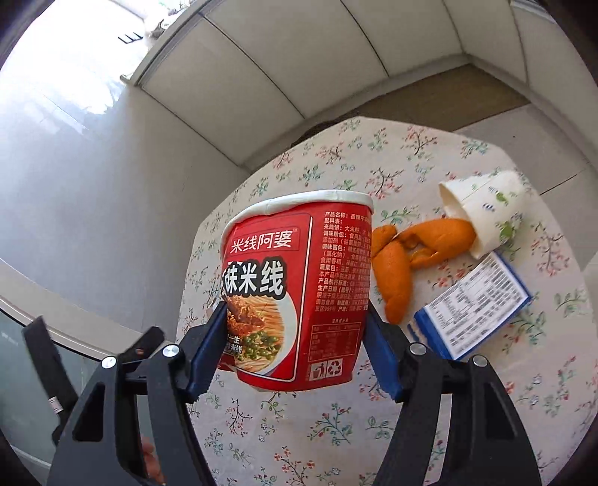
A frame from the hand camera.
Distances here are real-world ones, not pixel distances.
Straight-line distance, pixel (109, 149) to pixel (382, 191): 75.6 centimetres.
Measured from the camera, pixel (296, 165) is 39.6 centimetres away.
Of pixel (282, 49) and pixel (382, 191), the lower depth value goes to pixel (382, 191).
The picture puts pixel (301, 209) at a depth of 9.8 centimetres.
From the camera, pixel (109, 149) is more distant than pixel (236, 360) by 40.0 centimetres.
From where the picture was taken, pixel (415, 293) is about 19.4 centimetres away.
